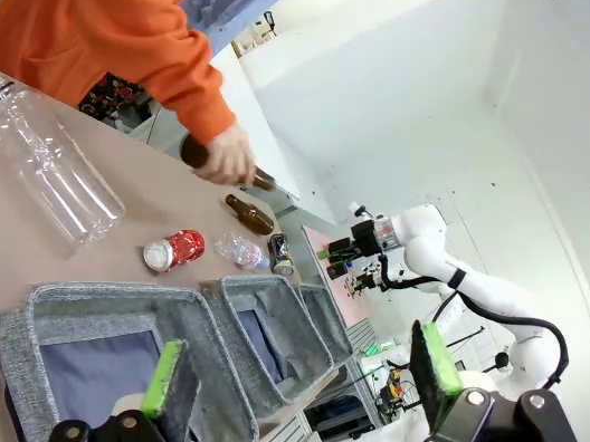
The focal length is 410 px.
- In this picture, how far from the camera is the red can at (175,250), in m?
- 0.600 m.
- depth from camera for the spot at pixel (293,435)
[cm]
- 99.2 cm.
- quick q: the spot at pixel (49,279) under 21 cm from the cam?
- No.
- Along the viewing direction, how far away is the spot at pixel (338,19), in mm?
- 2082 mm.
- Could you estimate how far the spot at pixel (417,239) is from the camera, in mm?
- 954 mm.
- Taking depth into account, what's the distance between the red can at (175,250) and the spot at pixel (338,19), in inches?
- 76.5 in.
